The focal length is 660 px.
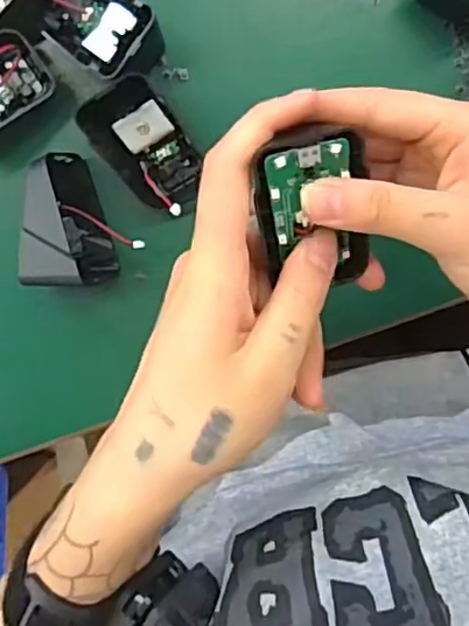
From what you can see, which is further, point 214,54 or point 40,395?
point 40,395

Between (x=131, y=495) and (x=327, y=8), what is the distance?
261 mm

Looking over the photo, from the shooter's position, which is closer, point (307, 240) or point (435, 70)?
point (307, 240)

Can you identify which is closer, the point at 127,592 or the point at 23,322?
the point at 127,592

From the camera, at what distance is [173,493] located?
25.2 cm

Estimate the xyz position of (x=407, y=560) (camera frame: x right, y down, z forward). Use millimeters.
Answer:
(67, 92, 273)

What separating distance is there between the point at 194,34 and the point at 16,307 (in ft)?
0.608

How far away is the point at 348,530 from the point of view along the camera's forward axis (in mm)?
294

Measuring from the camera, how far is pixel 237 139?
23.2 centimetres

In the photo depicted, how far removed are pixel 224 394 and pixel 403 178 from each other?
11.8 centimetres

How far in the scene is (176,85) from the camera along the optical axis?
0.350 meters

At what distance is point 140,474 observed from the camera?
254 millimetres

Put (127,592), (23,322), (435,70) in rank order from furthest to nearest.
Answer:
(23,322) > (435,70) > (127,592)

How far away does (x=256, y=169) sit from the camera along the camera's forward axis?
0.774 ft

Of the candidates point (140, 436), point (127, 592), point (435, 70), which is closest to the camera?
point (140, 436)

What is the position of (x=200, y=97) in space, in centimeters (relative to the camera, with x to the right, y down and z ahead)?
(-1.9, -12.0, 35.2)

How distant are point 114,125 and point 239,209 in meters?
0.129

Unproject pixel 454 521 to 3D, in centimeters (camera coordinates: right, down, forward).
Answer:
(8.6, 7.8, 27.1)

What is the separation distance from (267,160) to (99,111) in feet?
0.424

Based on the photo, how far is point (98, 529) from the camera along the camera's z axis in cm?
26.9

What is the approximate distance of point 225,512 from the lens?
399 millimetres

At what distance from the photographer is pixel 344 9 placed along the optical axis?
34.0cm

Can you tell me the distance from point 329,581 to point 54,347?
206 mm
